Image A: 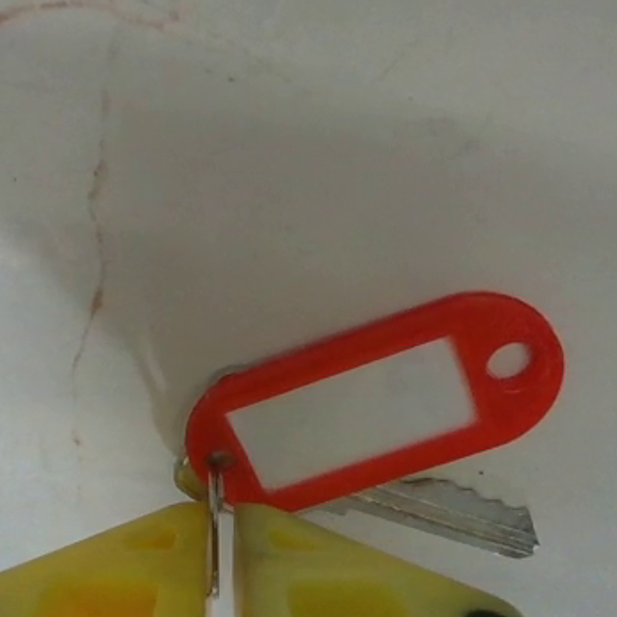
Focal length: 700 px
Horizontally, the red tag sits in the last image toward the right.
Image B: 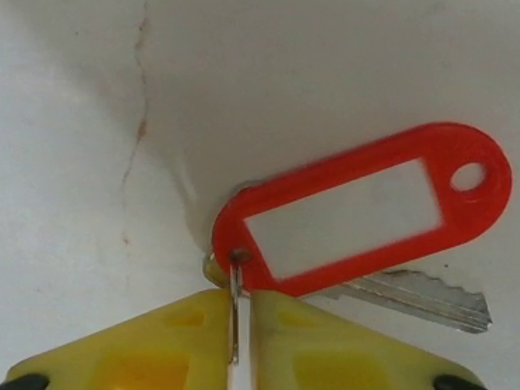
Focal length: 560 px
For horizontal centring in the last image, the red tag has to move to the left.
